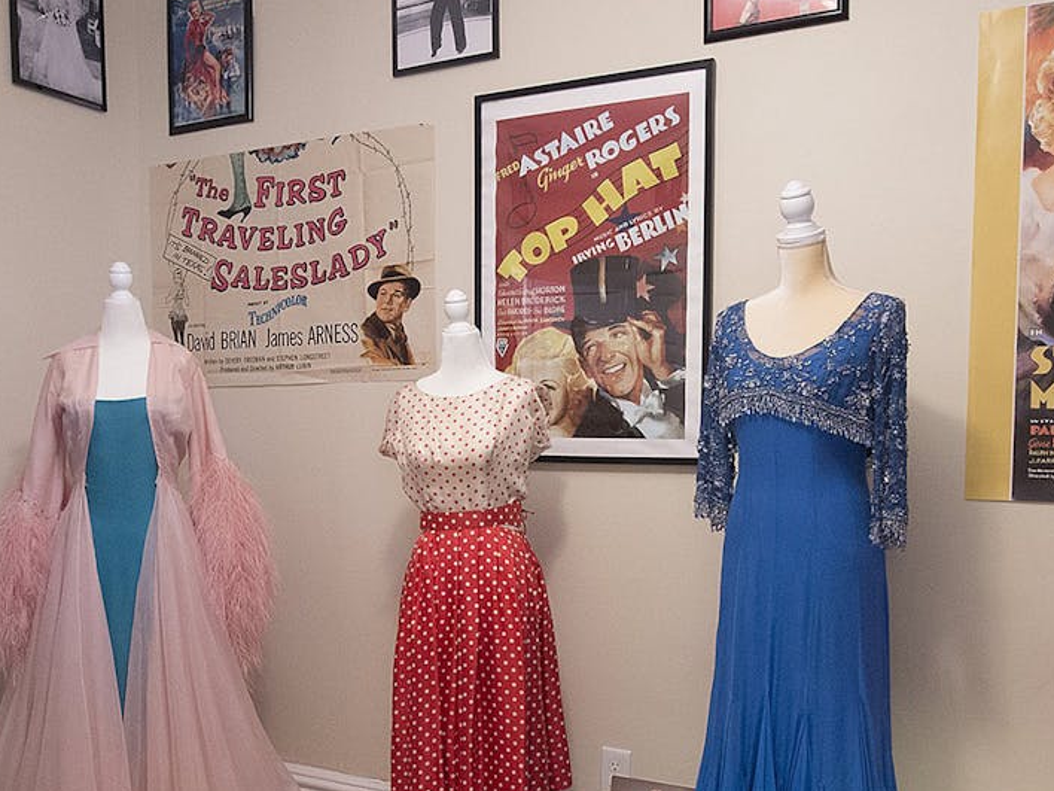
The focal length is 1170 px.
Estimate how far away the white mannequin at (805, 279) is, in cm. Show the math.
Edge pixels: (797, 180), (797, 355)
Real size ≈ 32.5 cm
Apparent size = 355 - 180 = 175 px
Depth = focal length * real size / apparent size = 1170 * 32.5 / 175 = 217.3 cm
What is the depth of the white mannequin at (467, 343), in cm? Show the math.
Edge pixels: (454, 288), (454, 397)
Real size ≈ 24.5 cm
Apparent size = 397 - 288 = 109 px
Depth = focal length * real size / apparent size = 1170 * 24.5 / 109 = 263.0 cm
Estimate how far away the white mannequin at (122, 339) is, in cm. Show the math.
Edge pixels: (127, 263), (120, 401)
Real size ≈ 32.1 cm
Apparent size = sqrt((127 - 120)^2 + (401 - 263)^2) = 138 px
Depth = focal length * real size / apparent size = 1170 * 32.1 / 138 = 272.2 cm
